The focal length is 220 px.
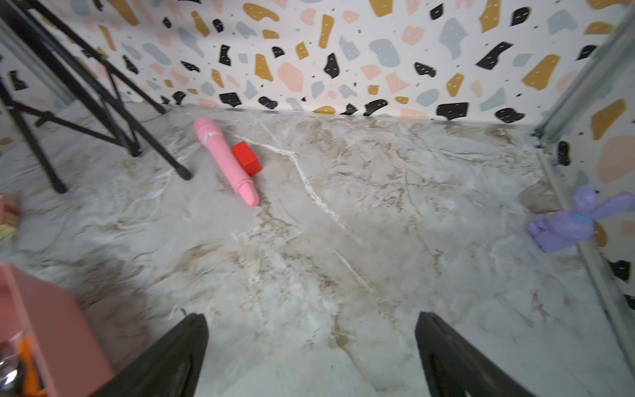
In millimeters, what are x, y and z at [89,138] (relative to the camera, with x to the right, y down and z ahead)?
(-524, -129, 521)

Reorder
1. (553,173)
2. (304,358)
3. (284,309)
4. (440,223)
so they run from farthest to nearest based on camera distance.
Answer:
(553,173) → (440,223) → (284,309) → (304,358)

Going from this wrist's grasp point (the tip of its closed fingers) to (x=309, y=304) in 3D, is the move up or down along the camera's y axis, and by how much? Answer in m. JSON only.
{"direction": "down", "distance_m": 0.072}

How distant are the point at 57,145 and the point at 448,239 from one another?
826 mm

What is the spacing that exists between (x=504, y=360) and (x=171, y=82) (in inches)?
29.88

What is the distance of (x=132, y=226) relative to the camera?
1.204 ft

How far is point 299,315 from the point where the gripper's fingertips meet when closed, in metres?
0.193

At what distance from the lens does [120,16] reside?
45.6cm

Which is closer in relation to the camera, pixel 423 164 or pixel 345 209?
pixel 345 209

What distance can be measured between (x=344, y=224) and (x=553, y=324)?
0.248 metres

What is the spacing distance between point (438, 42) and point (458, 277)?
0.347 meters

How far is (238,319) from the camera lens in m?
0.273

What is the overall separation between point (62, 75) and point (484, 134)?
69.5 centimetres

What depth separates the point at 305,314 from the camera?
26.9cm

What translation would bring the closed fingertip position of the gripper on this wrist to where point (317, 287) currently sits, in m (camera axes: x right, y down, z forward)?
(0.005, 0.057, 0.190)

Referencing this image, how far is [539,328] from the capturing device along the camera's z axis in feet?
0.781

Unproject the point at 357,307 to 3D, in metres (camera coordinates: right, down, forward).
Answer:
(0.053, 0.123, 0.267)

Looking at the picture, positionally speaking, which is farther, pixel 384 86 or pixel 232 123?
pixel 232 123

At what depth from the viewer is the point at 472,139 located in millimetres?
400

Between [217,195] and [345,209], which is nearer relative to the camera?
[345,209]

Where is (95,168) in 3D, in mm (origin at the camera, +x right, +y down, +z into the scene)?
(-449, -56, 458)

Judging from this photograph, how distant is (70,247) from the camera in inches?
14.00

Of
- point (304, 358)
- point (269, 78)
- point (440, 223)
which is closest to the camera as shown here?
point (304, 358)

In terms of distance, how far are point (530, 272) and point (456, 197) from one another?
0.388 ft

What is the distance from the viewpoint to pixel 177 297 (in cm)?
29.5

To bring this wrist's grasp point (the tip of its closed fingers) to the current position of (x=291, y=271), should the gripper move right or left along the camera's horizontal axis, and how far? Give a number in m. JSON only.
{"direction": "left", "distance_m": 0.030}

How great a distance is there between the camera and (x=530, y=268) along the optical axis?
271mm
